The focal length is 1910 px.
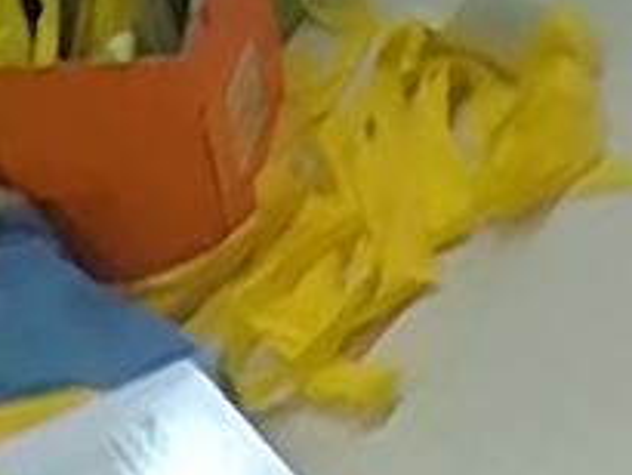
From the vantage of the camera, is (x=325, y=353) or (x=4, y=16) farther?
(x=4, y=16)

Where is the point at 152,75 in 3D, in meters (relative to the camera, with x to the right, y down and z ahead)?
(-0.063, -0.062, 0.740)

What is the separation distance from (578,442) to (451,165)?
0.444ft

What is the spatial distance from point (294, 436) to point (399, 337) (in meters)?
0.062

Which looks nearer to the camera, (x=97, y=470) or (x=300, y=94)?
(x=97, y=470)

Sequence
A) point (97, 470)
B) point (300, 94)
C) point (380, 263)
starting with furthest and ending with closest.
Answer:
point (300, 94) > point (380, 263) > point (97, 470)

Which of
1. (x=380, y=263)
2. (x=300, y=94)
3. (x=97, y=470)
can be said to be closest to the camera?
(x=97, y=470)

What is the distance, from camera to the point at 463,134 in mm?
846

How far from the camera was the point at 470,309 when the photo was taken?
77.6cm

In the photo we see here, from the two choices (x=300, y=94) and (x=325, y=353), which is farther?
(x=300, y=94)

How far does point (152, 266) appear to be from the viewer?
31.11 inches

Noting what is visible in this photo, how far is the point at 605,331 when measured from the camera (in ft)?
2.490

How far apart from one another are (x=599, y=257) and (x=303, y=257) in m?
0.124

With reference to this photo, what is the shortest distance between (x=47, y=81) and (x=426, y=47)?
0.659ft

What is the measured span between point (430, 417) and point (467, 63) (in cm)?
20.3

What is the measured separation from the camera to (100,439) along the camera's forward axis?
712 millimetres

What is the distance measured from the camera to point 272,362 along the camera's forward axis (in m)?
0.754

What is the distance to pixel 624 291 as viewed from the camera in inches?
30.42

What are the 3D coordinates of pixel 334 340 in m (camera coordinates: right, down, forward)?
(0.007, 0.041, 0.761)

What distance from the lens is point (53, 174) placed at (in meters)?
0.777

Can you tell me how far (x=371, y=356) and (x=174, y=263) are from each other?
0.296 ft

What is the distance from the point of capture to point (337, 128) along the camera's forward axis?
871mm

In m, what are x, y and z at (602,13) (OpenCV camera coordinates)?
(0.216, -0.168, 1.439)
